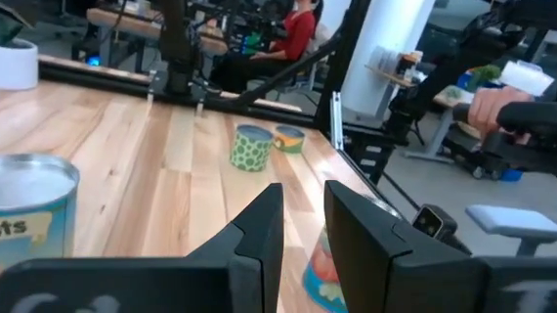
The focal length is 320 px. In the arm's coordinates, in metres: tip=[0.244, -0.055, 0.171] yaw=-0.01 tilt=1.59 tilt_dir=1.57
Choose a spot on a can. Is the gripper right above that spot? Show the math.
Can: pixel (18, 189)
Where the gripper would land: below the picture
Error right in the picture ≈ -0.158 m
Error up in the picture ≈ 0.083 m
Picture right, in the arm's axes = (cos(yaw), sin(yaw)) = (cos(-0.01), sin(-0.01)) = (1.000, -0.010)
Picture up, in the arm's axes = (-sin(yaw), cos(yaw)) = (0.010, 1.000)
Move = error right · picture right + error up · picture up = -0.158 · (1.000, -0.010) + 0.083 · (0.010, 1.000) = (-0.157, 0.085) m
New position = tip + move = (0.244, -0.055) + (-0.157, 0.085) = (0.087, 0.030) m
Distance to move = √((-0.157)² + 0.085²) = 0.179 m
Lined up (within 0.02 m)? 0.179 ≥ 0.02, so no
